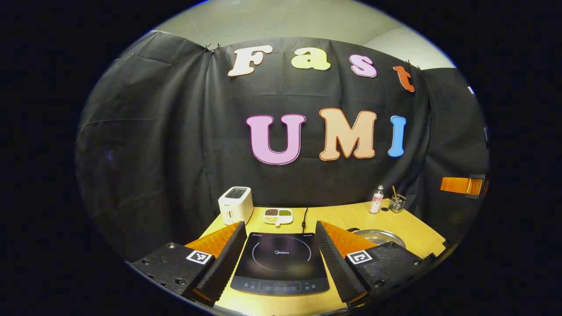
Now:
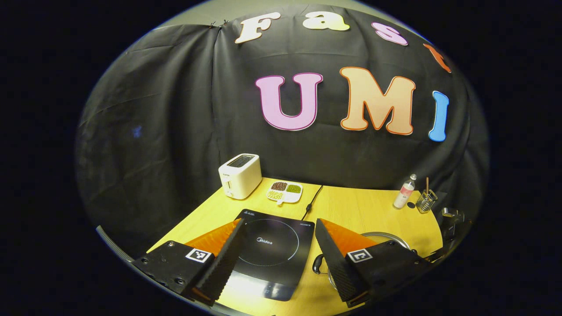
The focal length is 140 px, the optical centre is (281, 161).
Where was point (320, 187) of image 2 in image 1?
[306, 209]
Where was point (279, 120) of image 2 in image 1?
[267, 156]
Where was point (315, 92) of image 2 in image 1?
[299, 131]
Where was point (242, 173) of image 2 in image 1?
[241, 203]
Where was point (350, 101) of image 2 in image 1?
[326, 137]
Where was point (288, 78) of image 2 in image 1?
[276, 118]
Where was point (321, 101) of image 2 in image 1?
[303, 138]
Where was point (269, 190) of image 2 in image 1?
[264, 216]
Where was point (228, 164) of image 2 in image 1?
[225, 196]
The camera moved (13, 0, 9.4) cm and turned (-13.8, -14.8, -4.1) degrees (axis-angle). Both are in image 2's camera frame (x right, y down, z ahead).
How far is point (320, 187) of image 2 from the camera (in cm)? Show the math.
Same point in image 1: (306, 209)
Lens distortion: too large to triangulate
Depth by eye ≈ 63.7 cm
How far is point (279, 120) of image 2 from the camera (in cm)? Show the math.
Same point in image 1: (267, 156)
Lens distortion: too large to triangulate
Depth by eye ≈ 57.2 cm
